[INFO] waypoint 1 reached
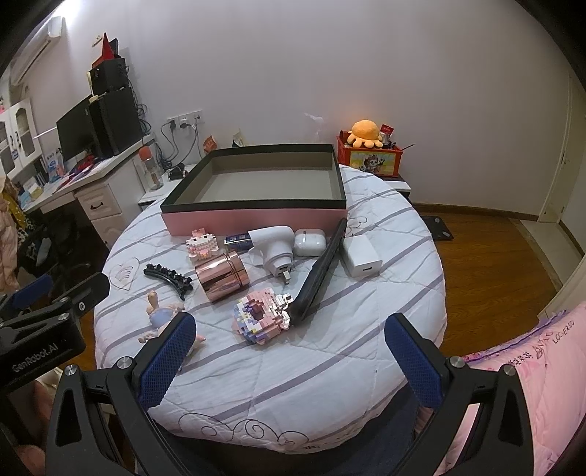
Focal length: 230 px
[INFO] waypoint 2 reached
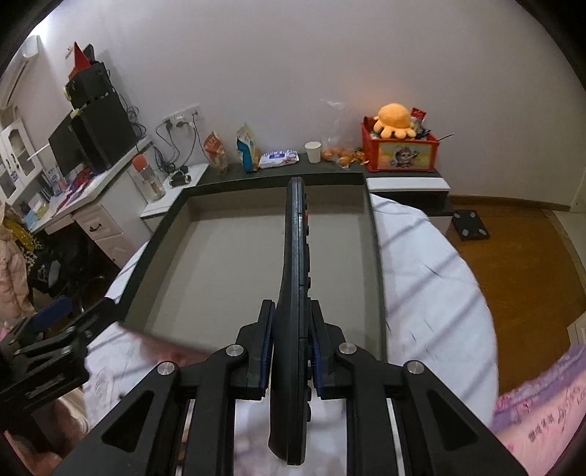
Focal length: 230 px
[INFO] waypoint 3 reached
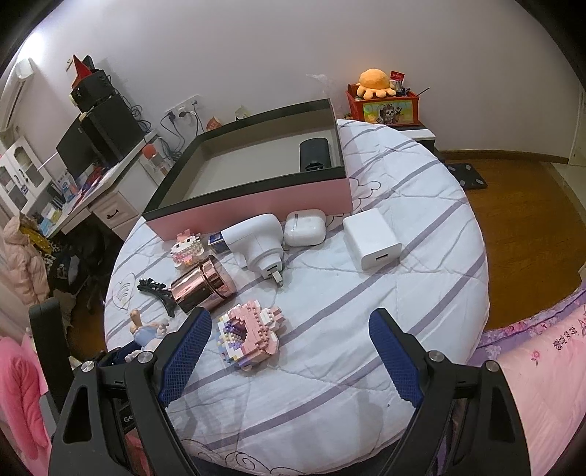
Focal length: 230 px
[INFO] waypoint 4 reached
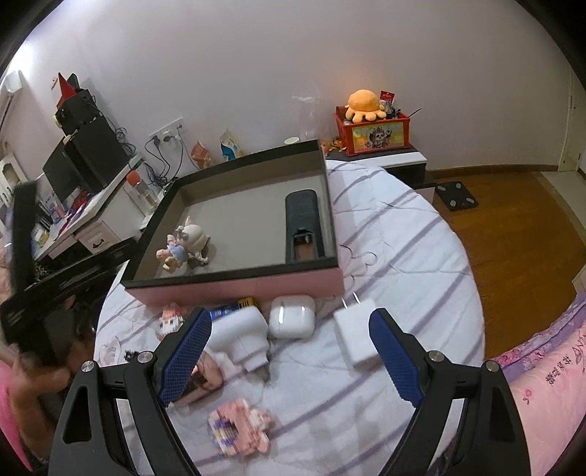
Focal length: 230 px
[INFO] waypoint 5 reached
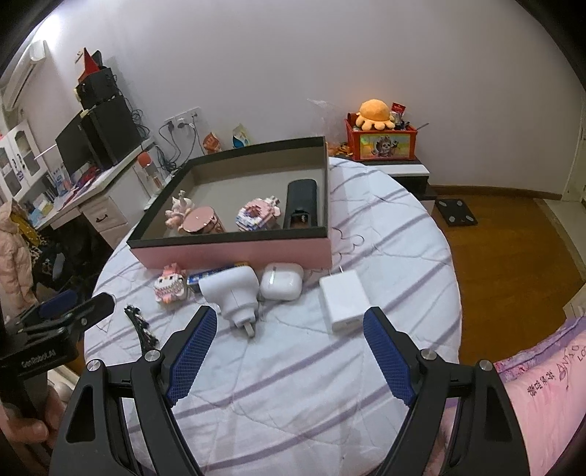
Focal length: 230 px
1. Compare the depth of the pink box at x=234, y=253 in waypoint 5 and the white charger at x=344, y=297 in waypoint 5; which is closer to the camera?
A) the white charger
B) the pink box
A
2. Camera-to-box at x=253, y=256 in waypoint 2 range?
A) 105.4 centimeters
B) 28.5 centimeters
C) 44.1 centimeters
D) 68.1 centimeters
B
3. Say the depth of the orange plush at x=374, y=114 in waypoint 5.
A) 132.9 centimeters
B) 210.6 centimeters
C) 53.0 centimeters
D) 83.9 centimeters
D
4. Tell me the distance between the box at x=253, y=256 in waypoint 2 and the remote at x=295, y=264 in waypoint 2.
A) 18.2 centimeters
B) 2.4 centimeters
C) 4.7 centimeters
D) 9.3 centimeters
A
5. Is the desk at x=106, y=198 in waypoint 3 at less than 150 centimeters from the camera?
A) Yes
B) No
A
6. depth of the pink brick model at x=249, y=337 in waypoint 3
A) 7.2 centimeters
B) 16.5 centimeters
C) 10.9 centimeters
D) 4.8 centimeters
B
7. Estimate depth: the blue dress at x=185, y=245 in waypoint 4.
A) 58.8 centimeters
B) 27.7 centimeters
B
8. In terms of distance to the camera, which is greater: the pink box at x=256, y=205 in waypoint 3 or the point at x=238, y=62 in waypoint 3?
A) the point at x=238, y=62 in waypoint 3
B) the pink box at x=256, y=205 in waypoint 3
A
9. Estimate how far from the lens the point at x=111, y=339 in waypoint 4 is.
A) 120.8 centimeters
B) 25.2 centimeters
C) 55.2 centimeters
B
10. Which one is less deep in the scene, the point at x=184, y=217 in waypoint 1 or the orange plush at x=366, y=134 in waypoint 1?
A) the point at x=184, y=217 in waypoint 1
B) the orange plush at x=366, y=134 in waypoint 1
A
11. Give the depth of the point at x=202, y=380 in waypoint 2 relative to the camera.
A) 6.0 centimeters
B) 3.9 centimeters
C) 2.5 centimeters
A
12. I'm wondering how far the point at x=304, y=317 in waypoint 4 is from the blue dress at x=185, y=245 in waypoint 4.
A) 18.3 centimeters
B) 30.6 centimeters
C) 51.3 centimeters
A
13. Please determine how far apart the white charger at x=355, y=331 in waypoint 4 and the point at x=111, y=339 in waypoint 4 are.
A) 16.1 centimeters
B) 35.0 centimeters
B
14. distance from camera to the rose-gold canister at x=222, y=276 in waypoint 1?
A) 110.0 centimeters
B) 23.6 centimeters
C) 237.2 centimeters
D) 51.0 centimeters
B
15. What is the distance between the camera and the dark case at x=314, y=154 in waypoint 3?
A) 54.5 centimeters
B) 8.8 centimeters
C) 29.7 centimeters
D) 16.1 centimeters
C
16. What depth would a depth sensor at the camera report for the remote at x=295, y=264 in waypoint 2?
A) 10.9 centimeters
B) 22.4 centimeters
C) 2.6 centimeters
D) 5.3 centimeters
A
